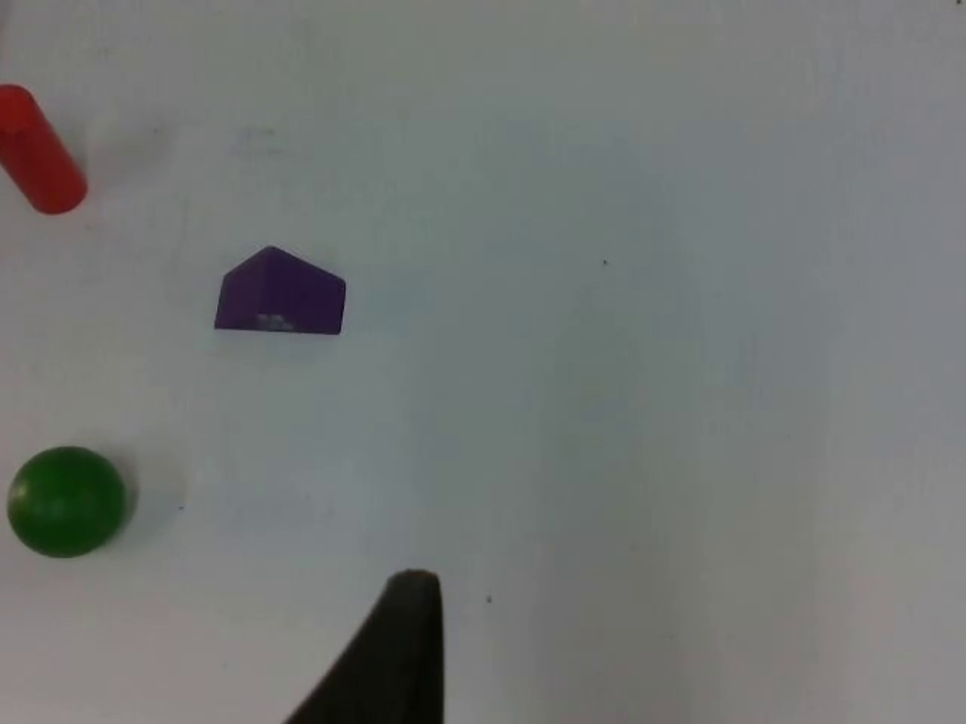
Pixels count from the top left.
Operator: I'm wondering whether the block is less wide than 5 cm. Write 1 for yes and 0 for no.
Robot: 1
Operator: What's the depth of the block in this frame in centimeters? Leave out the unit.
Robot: 40.6
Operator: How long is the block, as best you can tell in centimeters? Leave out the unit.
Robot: 5.7
